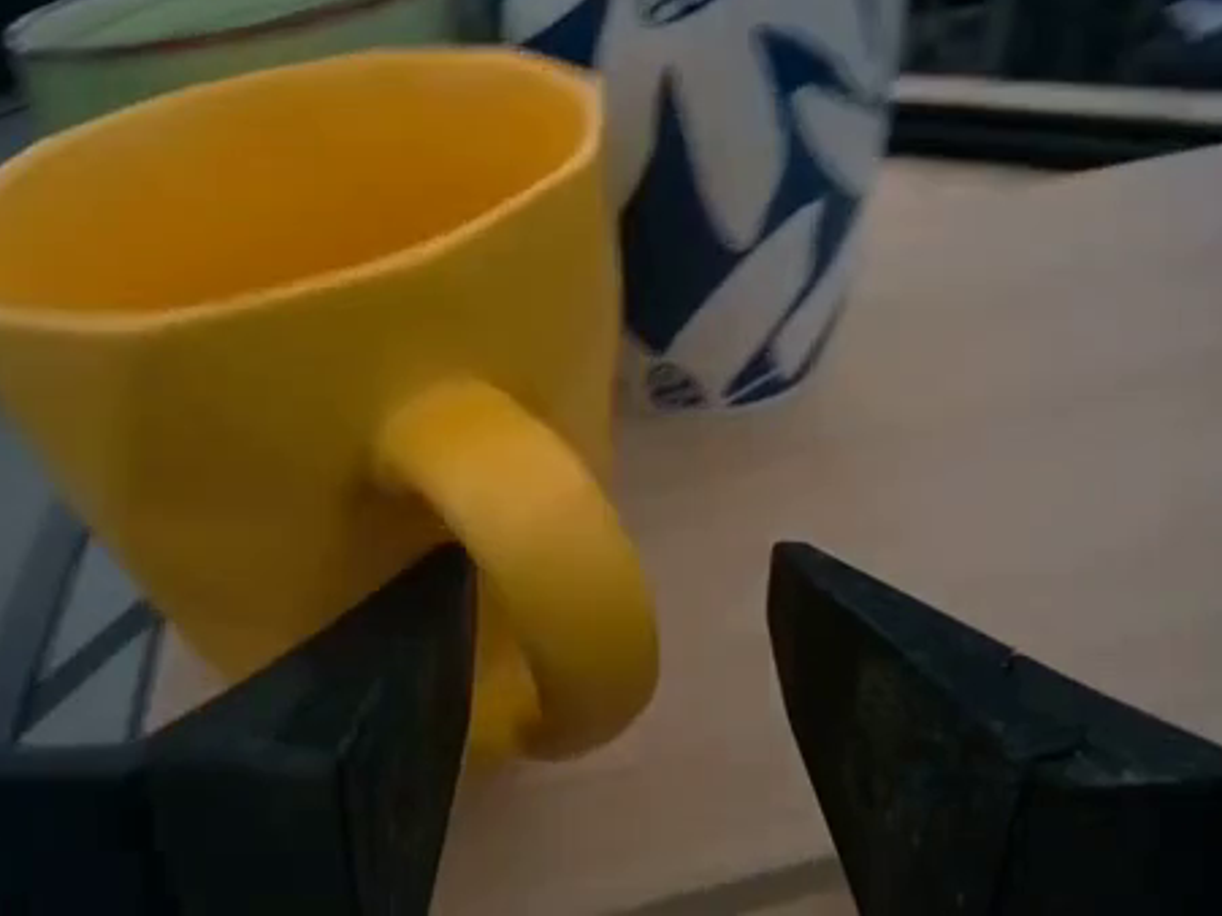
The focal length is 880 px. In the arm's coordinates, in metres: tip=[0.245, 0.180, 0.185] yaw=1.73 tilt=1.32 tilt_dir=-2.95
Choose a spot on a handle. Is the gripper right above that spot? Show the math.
Handle: pixel (472, 453)
Where the gripper would land: (666, 818)
Gap right in the picture ≈ -0.014 m
Gap up in the picture ≈ -0.012 m (as if seen from straight overhead; perspective puts the point's pixel above the landing spot)
Picture right, in the arm's axes = (cos(yaw), sin(yaw)) = (cos(1.73), sin(1.73)) = (-0.159, 0.987)
Picture up, in the arm's axes = (-sin(yaw), cos(yaw)) = (-0.987, -0.159)
Move = gap right · picture right + gap up · picture up = -0.014 · (-0.159, 0.987) + (-0.012) · (-0.987, -0.159) = (0.014, -0.012) m
Target = tip + move = (0.245, 0.180) + (0.014, -0.012) = (0.259, 0.168) m
Length of the move = √(0.014² + (-0.012)²) = 0.018 m
Lined up (within 0.02 m)? 0.018 < 0.02, so yes
